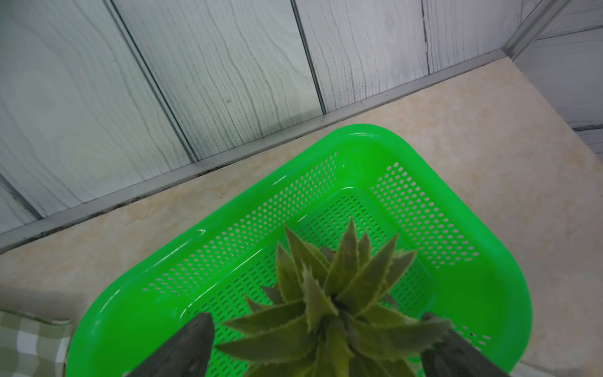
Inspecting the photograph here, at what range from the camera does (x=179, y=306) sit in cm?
25.0

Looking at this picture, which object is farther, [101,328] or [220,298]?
[220,298]

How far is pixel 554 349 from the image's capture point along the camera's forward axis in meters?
0.263

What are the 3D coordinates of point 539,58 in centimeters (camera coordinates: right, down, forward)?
(43.5, -25.2, 39.9)

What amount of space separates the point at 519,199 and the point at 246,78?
429 mm

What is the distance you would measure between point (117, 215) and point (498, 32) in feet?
2.283

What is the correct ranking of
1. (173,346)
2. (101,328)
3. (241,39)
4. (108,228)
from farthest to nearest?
1. (108,228)
2. (241,39)
3. (101,328)
4. (173,346)

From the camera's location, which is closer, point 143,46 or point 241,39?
point 143,46

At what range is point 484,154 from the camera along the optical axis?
34.6 centimetres

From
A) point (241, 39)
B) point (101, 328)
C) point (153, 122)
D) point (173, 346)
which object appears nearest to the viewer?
point (173, 346)

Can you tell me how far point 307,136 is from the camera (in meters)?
0.349

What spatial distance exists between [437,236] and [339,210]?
121mm

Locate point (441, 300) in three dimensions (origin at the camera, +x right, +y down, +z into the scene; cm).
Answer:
(16.3, 11.5, 25.9)

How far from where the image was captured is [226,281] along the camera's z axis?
0.883 ft

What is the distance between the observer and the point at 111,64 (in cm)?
19.6

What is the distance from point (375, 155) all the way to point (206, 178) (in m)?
0.246

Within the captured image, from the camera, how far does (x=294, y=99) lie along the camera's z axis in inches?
12.36

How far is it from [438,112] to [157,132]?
0.439 metres

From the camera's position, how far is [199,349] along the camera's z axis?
81mm

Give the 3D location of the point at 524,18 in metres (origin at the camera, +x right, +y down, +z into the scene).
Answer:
(0.388, -0.308, 0.380)

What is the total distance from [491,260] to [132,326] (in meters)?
0.348

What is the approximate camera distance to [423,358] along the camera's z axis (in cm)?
8.4

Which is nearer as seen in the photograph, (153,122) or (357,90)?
(153,122)
